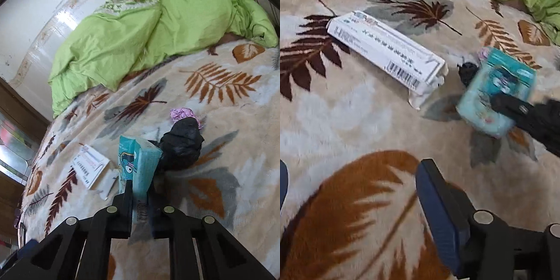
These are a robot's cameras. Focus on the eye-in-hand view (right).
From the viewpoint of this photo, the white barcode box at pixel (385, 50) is 230 millimetres away.
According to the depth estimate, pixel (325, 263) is 138 millimetres from the camera.
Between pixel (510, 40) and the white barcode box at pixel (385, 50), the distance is 319 millimetres.
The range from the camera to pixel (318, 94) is 198 millimetres.
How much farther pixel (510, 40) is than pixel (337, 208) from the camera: 297 millimetres.
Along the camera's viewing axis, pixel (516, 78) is 266 millimetres out.
